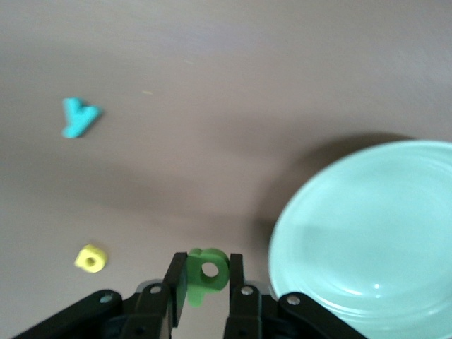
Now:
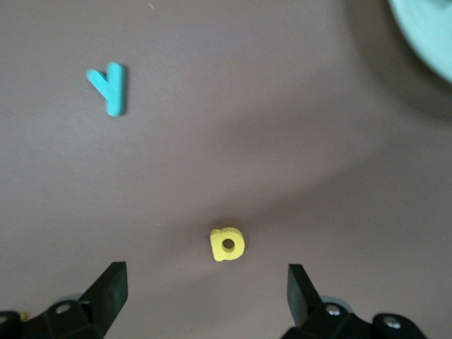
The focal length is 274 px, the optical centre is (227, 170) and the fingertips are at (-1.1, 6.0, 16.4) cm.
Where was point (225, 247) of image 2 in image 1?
[87, 261]
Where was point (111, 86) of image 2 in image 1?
[80, 118]
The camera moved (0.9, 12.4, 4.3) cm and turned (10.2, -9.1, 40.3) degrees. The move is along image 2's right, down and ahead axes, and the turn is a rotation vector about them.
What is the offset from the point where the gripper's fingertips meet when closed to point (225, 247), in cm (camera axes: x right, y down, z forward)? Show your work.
In image 1: (87, 261)
Lens distortion: small
Corrected for the turn = (87, 261) rotated by (-10.2, 9.1, -40.3) degrees = (235, 371)
Disparity in y = 371 - 247 = 124 px
Pixels from centre = 371 - 170 = 201 px
Depth = (focal length * move down - pixels from centre * move ahead) / disparity = (274 * 12.4 - 201 * 4.3) / 124 = (3397.6 - 864.3) / 124 = 2533.3 / 124 = 20.4 cm
Right of the camera = (x - centre x) * depth / focal length = (225 - 227) * 20.4 / 274 = -0.1 cm
Down from the camera = (y - centre y) * depth / focal length = (247 - 170) * 20.4 / 274 = 5.7 cm
Offset = (right, down, depth) - fingertips = (-0.1, 5.7, 20.4) - (-1.1, 6.0, 16.4) = (1.0, -0.3, 4.0) cm
Between the fingers? no
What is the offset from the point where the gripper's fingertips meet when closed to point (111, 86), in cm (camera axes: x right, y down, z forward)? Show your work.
In image 1: (80, 118)
Lens distortion: small
Corrected for the turn = (80, 118) rotated by (-10.2, 9.1, -40.3) degrees = (145, 252)
Disparity in y = 252 - 86 = 166 px
Pixels from centre = 252 - 170 = 82 px
Depth = (focal length * move down - pixels from centre * move ahead) / disparity = (274 * 12.4 - 82 * 4.3) / 166 = (3397.6 - 352.6) / 166 = 3045 / 166 = 18.3 cm
Right of the camera = (x - centre x) * depth / focal length = (111 - 227) * 18.3 / 274 = -7.7 cm
Down from the camera = (y - centre y) * depth / focal length = (86 - 170) * 18.3 / 274 = -5.6 cm
Offset = (right, down, depth) - fingertips = (-7.7, -5.6, 18.3) - (-1.1, 6.0, 16.4) = (-6.6, -11.6, 1.9) cm
Between the fingers? no
